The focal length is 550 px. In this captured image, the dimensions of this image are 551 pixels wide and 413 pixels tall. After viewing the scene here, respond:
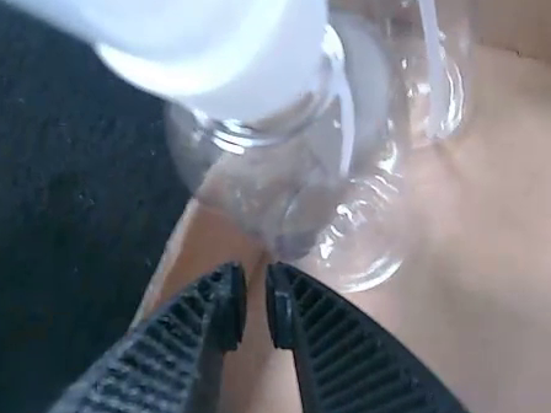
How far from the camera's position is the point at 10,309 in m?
0.18

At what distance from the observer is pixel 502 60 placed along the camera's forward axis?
0.16 m

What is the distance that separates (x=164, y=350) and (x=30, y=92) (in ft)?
0.42

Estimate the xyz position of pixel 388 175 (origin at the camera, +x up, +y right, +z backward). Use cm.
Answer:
(0.9, 3.2, -15.8)

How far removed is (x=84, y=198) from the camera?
0.18 metres

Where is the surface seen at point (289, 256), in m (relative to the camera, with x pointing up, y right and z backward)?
(-0.014, 0.004, -0.159)

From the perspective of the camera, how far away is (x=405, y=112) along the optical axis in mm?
160

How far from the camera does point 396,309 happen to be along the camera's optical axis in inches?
5.87

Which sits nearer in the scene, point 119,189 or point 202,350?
point 202,350

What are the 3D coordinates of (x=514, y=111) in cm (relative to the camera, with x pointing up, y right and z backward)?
(2.7, 6.8, -15.3)

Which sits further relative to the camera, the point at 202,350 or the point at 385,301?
the point at 385,301

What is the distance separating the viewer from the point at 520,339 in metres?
0.14

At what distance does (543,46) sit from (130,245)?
0.437 ft

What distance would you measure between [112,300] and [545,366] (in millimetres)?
123

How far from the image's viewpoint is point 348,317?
0.358 ft

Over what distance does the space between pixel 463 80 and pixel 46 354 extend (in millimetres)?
148

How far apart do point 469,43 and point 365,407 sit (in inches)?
4.54

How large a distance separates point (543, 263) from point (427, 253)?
30 millimetres

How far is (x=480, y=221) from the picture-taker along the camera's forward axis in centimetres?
14.9

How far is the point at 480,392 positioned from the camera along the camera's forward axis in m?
0.14

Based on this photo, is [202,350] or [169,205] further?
[169,205]
